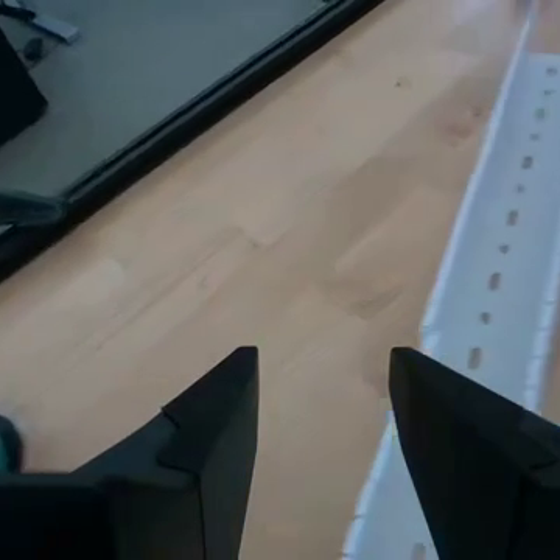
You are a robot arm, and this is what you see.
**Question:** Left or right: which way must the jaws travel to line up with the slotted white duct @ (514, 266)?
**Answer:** right

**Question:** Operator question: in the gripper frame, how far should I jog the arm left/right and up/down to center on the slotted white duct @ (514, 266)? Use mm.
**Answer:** right 119 mm, down 32 mm

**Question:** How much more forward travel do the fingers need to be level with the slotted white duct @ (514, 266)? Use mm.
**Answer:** 172 mm

